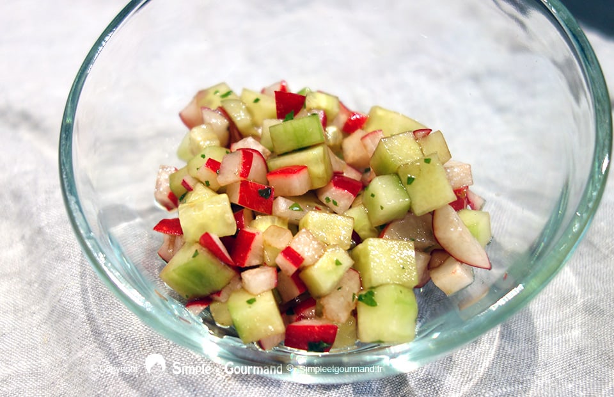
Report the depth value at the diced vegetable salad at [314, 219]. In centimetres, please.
Depth: 16.3 cm.
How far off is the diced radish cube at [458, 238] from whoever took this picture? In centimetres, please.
Looks like 16.1 cm.
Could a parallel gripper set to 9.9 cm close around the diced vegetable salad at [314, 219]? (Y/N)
Y
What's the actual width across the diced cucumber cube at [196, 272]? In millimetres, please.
My estimate is 12 mm.
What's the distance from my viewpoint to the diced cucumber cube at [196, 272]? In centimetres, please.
It's roughly 15.6 cm from the lens.
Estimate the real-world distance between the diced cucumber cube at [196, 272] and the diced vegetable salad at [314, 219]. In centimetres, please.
I'd say 3.0 cm.
